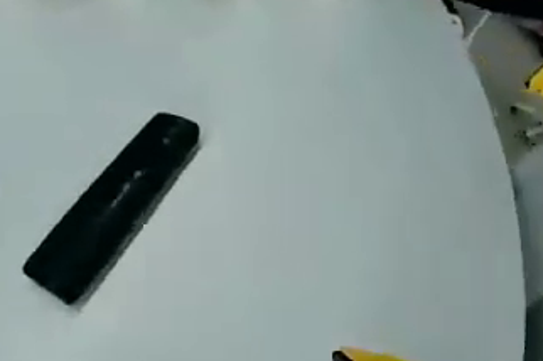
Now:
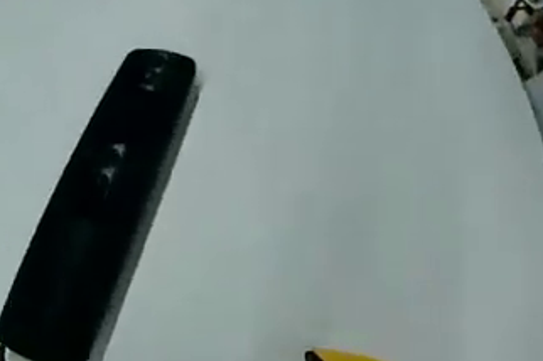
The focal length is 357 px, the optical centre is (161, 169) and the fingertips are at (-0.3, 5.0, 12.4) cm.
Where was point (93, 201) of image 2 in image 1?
[113, 202]
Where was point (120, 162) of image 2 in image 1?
[134, 182]
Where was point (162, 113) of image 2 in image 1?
[171, 157]
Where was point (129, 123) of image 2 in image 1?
[146, 159]
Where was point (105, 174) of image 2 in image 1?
[122, 187]
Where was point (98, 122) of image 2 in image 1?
[125, 155]
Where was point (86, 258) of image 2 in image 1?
[100, 233]
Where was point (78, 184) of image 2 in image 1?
[105, 188]
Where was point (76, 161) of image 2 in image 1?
[106, 175]
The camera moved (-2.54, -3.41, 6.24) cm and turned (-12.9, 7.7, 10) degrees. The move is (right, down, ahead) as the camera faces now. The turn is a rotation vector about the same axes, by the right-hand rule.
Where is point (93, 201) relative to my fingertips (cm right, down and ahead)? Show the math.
Same point in image 1: (113, 202)
Lens distortion: small
Without the rotation = (113, 202) rotated by (12.9, -7.7, -10) degrees = (62, 134)
Disparity in y = 134 - 201 = -67 px
Pixels from centre = 134 - 169 = -35 px
Depth = (focal length * move down - pixels from centre * move ahead) / disparity = (357 * (-3.41) - (-35) * 6.24) / (-67) = (-1217.37 - (-218.4)) / (-67) = -998.97 / (-67) = 14.9 cm
Right of the camera = (x - centre x) * depth / focal length = (93 - 161) * 14.9 / 357 = -2.8 cm
Down from the camera = (y - centre y) * depth / focal length = (201 - 169) * 14.9 / 357 = 1.3 cm
From the fingertips = (right, down, depth) - fingertips = (-2.8, 1.3, 14.9) - (-0.3, 5.0, 12.4) = (-2.5, -3.7, 2.5) cm
Is that point where the fingertips would close? no
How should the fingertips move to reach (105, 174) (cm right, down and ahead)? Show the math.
Same point in image 1: (122, 187)
Lens distortion: small
Without the rotation = (122, 187) rotated by (12.9, -7.7, -10) degrees = (68, 117)
Disparity in y = 117 - 174 = -57 px
Pixels from centre = 117 - 169 = -52 px
Depth = (focal length * move down - pixels from centre * move ahead) / disparity = (357 * (-3.41) - (-52) * 6.24) / (-57) = (-1217.37 - (-324.48)) / (-57) = -892.89 / (-57) = 15.7 cm
Right of the camera = (x - centre x) * depth / focal length = (105 - 161) * 15.7 / 357 = -2.5 cm
Down from the camera = (y - centre y) * depth / focal length = (174 - 169) * 15.7 / 357 = 0.2 cm
From the fingertips = (right, down, depth) - fingertips = (-2.5, 0.2, 15.7) - (-0.3, 5.0, 12.4) = (-2.2, -4.8, 3.3) cm
Is that point where the fingertips would close? no
